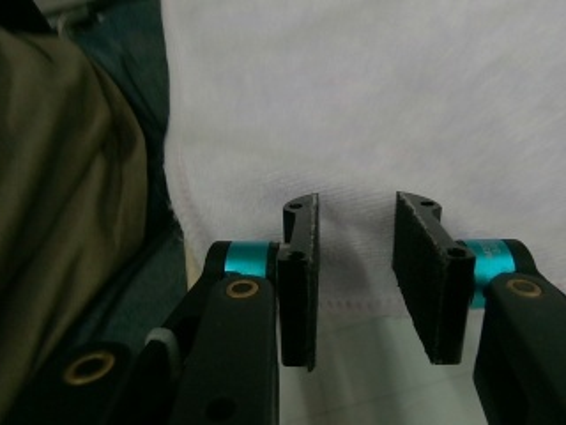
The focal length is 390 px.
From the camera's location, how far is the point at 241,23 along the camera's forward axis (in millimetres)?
170

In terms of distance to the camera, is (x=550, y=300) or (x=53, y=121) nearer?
(x=550, y=300)

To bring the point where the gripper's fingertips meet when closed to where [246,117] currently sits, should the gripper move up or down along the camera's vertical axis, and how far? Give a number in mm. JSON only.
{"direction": "up", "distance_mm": 42}

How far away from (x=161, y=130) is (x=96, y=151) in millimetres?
57

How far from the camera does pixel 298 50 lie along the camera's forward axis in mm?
156

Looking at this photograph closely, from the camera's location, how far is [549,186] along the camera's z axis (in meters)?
0.108

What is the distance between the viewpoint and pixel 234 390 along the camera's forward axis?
50 millimetres

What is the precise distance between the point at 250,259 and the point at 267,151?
0.064 m

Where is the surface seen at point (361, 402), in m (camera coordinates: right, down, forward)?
(0.021, 0.050, 0.099)

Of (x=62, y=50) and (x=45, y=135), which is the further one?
(x=62, y=50)

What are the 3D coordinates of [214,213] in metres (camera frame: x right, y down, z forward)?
(-0.021, 0.000, 0.125)

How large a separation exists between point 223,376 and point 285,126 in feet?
0.343

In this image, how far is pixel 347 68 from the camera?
147 mm

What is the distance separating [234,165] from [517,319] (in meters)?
0.101

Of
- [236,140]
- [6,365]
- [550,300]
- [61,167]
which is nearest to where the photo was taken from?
[550,300]

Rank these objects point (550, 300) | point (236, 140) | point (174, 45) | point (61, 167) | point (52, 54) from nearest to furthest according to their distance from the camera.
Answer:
point (550, 300) → point (236, 140) → point (174, 45) → point (61, 167) → point (52, 54)

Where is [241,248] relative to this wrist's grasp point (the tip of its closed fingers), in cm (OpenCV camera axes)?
(-2.8, 0.1, -2.7)

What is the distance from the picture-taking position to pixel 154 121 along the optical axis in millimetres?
319

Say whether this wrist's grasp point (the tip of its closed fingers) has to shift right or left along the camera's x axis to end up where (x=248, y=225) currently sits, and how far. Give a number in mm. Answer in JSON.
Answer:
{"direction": "left", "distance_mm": 29}

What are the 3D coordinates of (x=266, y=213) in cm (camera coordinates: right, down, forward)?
(-0.5, 0.0, 11.8)

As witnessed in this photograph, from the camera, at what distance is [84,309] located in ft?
0.770

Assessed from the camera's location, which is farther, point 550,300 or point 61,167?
point 61,167

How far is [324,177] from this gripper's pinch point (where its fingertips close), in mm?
21

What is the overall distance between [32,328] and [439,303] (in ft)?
0.743

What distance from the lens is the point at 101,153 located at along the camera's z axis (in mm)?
271

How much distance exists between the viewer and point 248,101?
15.1cm

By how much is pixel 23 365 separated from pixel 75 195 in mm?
99
